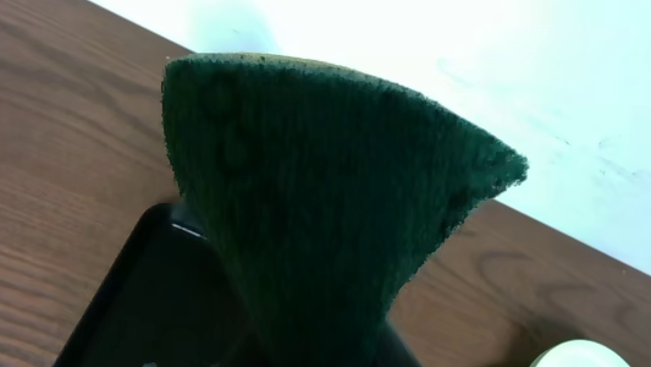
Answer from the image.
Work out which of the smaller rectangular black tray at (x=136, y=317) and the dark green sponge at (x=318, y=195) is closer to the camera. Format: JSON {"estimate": "dark green sponge"}
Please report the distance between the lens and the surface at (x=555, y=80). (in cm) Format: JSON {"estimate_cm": 36.8}
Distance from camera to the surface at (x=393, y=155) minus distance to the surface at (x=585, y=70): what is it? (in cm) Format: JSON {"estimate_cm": -29.0}
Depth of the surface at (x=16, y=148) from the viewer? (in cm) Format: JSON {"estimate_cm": 34.4}
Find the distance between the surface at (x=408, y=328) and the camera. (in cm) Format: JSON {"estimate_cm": 42.5}
